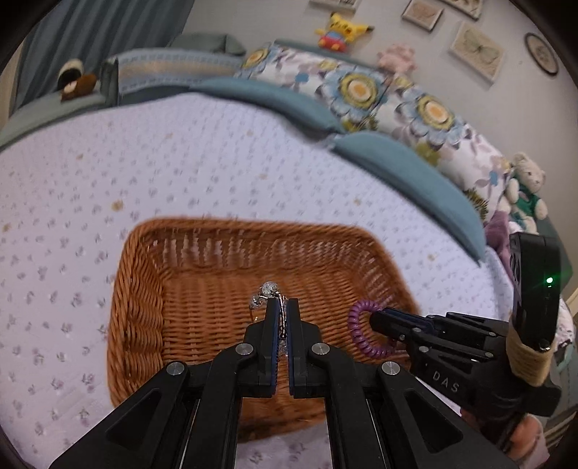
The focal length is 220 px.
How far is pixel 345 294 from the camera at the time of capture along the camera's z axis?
26.9 cm

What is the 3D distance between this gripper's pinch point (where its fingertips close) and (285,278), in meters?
0.128

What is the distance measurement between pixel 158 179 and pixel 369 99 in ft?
2.780

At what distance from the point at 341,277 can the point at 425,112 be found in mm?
808

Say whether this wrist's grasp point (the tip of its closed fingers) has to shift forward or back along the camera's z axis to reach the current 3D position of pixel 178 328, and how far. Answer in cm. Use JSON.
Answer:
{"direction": "forward", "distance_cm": 4.8}

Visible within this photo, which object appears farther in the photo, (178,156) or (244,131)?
(244,131)

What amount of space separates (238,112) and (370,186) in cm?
48.7

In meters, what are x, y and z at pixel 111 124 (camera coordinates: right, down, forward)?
(-0.482, -0.343, 0.408)

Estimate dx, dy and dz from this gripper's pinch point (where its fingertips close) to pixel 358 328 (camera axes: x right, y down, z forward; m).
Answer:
(0.060, 0.031, 0.035)

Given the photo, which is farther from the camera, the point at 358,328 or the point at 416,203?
the point at 416,203

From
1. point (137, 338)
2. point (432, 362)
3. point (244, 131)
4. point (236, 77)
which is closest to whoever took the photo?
point (432, 362)

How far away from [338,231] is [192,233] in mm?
166

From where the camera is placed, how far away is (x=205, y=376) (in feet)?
0.217

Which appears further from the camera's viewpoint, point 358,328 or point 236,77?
point 236,77

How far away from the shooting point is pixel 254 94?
25.66 inches

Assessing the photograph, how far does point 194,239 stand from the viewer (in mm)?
206

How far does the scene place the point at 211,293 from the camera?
8.49 inches

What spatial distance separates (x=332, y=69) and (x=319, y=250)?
890mm

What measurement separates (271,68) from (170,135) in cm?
67.7

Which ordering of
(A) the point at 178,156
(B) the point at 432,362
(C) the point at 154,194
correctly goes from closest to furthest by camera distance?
1. (B) the point at 432,362
2. (C) the point at 154,194
3. (A) the point at 178,156

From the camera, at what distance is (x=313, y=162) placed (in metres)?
0.557

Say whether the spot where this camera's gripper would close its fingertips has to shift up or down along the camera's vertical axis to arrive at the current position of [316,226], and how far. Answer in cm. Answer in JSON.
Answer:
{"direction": "up", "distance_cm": 5.9}

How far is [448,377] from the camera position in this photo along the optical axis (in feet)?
0.279

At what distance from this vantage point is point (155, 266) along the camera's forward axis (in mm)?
195

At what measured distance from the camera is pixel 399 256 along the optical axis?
0.407m

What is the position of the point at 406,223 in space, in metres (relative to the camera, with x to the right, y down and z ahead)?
(0.306, -0.058, 0.500)

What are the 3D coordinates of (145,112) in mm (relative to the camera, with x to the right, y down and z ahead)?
(-452, -439, 520)
